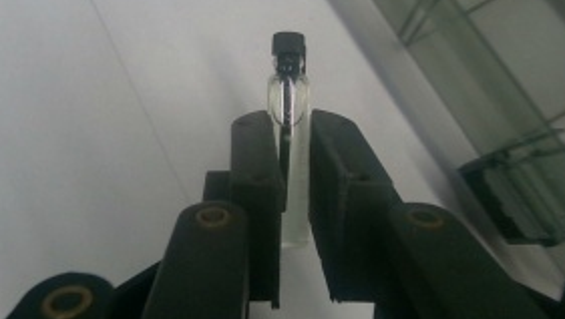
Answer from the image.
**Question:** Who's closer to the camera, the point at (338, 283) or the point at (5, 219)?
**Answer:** the point at (338, 283)

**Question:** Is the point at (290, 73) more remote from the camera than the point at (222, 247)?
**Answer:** yes

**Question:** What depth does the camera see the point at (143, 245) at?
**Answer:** approx. 0.14 m

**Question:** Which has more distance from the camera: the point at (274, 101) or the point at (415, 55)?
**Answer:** the point at (415, 55)

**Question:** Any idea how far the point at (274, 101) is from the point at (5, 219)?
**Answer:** approx. 0.11 m

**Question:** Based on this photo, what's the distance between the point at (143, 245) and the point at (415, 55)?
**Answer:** approx. 0.11 m

